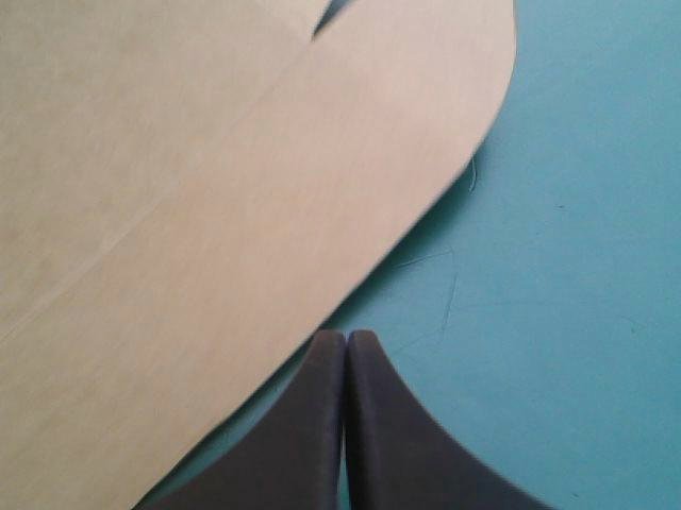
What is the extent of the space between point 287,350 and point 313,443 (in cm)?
14.3

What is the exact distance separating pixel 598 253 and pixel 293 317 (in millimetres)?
134

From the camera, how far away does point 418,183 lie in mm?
241

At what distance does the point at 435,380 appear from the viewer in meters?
0.211

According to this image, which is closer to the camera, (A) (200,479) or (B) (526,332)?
(A) (200,479)

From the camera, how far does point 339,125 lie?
0.842 feet

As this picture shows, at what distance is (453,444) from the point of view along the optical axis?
0.076 meters

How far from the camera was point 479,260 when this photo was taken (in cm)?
23.1

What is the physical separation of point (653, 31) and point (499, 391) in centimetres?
21.0

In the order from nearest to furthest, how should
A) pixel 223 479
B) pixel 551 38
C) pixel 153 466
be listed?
pixel 223 479 < pixel 153 466 < pixel 551 38

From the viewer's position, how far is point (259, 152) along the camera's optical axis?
25.3cm

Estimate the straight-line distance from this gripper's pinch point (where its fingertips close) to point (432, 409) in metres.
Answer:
0.098

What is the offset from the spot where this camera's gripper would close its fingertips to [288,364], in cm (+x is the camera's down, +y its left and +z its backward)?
(2.3, 2.2, -9.3)

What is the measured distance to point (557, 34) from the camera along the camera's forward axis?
0.282 m

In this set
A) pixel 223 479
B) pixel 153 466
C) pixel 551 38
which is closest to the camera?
pixel 223 479

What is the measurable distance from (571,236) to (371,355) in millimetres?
162

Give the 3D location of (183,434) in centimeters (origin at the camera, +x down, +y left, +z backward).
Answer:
(7.9, 6.0, -20.4)

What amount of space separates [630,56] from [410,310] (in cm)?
17.9

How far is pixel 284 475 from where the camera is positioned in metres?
0.066

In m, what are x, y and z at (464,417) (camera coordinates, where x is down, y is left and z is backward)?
(0.072, -0.048, -0.205)

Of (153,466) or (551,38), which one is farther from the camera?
(551,38)

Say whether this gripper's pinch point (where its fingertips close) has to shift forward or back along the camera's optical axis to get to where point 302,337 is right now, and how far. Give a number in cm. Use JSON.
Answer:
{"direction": "forward", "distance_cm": 9.4}

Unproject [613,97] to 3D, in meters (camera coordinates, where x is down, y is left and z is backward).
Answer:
(-0.066, -0.136, -0.263)

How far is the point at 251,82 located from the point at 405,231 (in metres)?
0.113

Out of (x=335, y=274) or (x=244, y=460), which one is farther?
(x=335, y=274)

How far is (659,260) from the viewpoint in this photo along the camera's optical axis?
226 millimetres

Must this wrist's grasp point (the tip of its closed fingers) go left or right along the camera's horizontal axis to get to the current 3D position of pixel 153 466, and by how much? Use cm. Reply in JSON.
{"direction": "left", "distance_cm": 7.1}
